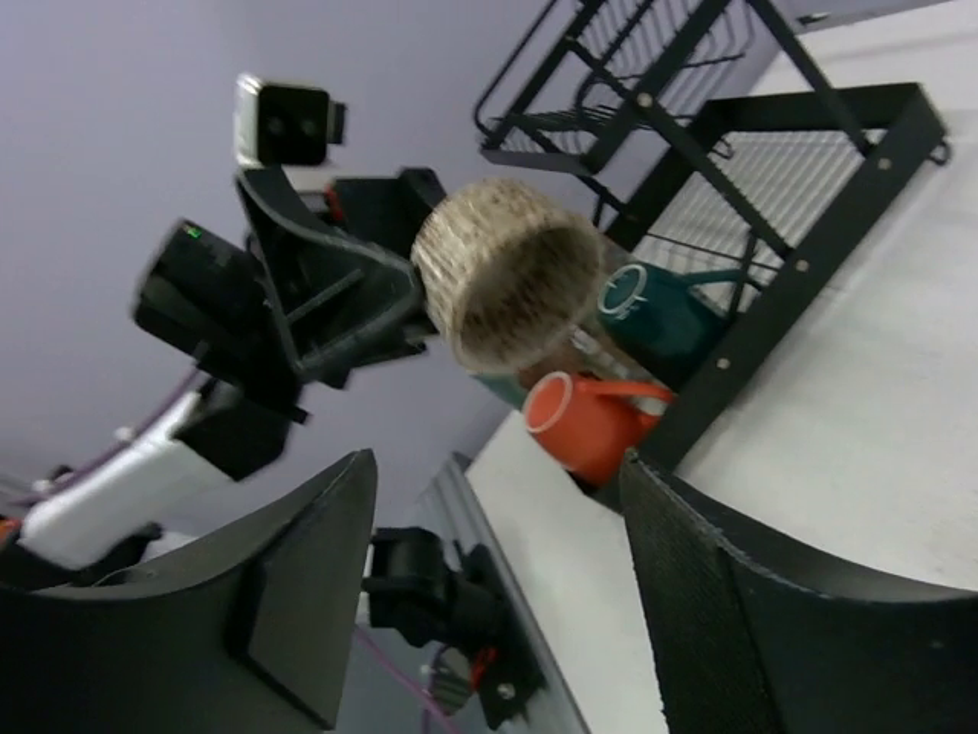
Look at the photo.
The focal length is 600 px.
To slide the dark teal mug at x=653, y=312 away from the centre of the photo, which side of it should I push, right or left?
(A) right (B) left
(B) left
From the camera's angle, does the speckled beige cup at x=500, y=251 head right if it's pushed away from the dark teal mug at x=653, y=312?
(A) no (B) yes
(A) no
Suppose a hand presses on the camera-view left side of the orange cup at x=578, y=416 and shoves it sideways; will the orange cup at x=578, y=416 go away from the gripper or toward the gripper?
(A) toward the gripper (B) away from the gripper
(B) away from the gripper
Suppose one were moved onto the camera's line of sight to the other, both keeping their distances. Which of the speckled beige cup at x=500, y=251 or the dark teal mug at x=653, y=312 would do the blocking?
(A) the speckled beige cup (B) the dark teal mug
(A) the speckled beige cup
If a vertical line through the gripper splits the frame and I delete the piece holding the orange cup at x=578, y=416, is it the left or right piece that gets deleted?
(A) right (B) left
(A) right
Suppose the wrist-camera picture is spun 180 degrees. Of the speckled beige cup at x=500, y=251 or the orange cup at x=578, y=416, which ends up closer to the image's bottom?
(A) the orange cup (B) the speckled beige cup
(B) the speckled beige cup
